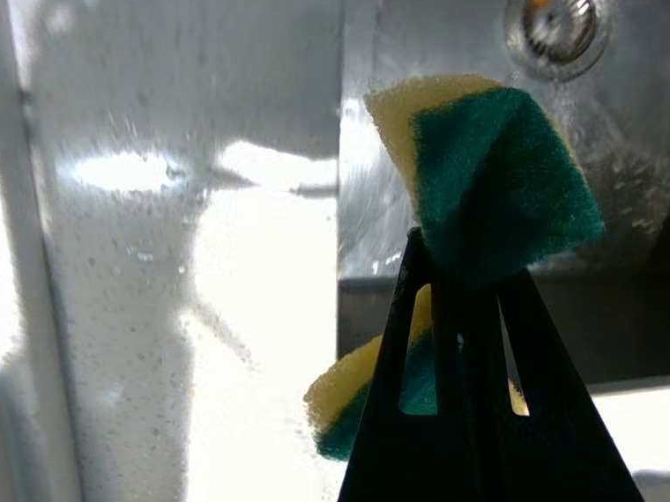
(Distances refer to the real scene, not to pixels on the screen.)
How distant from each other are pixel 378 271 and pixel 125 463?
28.8 centimetres

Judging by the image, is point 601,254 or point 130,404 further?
point 601,254

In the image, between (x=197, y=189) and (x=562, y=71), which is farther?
(x=562, y=71)

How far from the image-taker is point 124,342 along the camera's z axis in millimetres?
340

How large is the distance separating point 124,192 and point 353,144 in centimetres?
27.5

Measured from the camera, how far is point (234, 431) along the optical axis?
1.208ft

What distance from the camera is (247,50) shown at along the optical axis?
0.302 m

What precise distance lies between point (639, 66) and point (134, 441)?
574 millimetres

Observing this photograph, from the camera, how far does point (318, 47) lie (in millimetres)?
307

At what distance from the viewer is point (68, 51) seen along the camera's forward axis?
292mm

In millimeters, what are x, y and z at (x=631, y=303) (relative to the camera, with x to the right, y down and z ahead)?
(309, 55, 561)

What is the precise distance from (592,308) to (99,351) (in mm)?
444

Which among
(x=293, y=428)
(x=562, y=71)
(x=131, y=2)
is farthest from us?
(x=562, y=71)

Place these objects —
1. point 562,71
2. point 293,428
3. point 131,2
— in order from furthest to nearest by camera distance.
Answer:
1. point 562,71
2. point 293,428
3. point 131,2

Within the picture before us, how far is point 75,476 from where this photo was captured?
356 mm

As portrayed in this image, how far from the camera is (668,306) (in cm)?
55.4

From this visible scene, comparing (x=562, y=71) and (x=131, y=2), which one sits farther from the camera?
(x=562, y=71)

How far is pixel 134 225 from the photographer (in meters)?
0.320

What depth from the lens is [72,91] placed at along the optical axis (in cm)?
29.7

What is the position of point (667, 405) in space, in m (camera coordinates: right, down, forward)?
(0.283, 0.132, 0.451)

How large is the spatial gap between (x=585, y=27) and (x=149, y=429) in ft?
1.717

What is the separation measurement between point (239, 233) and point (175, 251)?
1.39 inches

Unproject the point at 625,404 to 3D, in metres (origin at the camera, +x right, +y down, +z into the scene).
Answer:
(0.237, 0.126, 0.438)
